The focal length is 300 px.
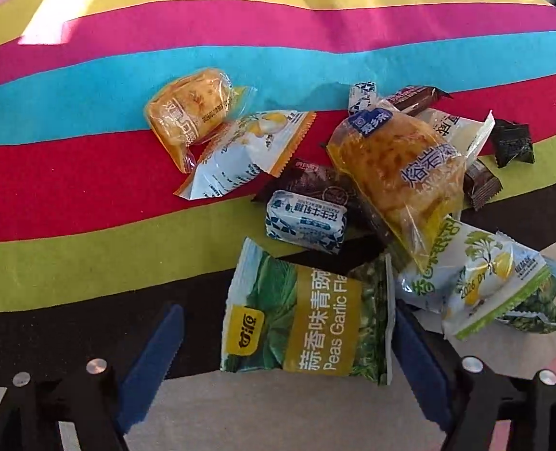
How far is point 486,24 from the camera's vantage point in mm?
206

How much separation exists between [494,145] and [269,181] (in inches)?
6.93

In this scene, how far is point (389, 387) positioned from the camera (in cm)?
9.9

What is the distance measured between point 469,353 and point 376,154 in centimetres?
9.7

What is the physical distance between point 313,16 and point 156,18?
0.420 feet

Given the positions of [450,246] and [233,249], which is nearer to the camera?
[450,246]

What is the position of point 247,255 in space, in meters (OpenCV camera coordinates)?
(-0.012, 0.012, 0.118)

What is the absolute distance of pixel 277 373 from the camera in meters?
0.10

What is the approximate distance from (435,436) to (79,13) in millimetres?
335

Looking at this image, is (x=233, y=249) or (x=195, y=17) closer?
(x=233, y=249)

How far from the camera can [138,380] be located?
0.226 feet

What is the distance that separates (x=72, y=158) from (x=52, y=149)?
19 mm

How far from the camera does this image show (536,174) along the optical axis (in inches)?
6.79

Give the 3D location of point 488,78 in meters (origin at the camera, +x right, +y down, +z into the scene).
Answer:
(0.203, -0.144, 0.207)

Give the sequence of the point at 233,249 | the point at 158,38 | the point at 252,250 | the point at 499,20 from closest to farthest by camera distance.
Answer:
the point at 252,250 → the point at 233,249 → the point at 158,38 → the point at 499,20

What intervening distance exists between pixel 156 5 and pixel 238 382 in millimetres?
245

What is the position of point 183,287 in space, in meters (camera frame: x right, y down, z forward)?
(-0.043, 0.028, 0.128)

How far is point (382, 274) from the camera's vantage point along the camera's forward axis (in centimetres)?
10.8

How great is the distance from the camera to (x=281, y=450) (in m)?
0.09

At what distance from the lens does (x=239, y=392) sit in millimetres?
100

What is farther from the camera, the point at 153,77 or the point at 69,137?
the point at 153,77

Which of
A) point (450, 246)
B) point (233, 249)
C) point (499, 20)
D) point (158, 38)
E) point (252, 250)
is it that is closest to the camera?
point (450, 246)

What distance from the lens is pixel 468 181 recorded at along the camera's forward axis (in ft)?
0.50
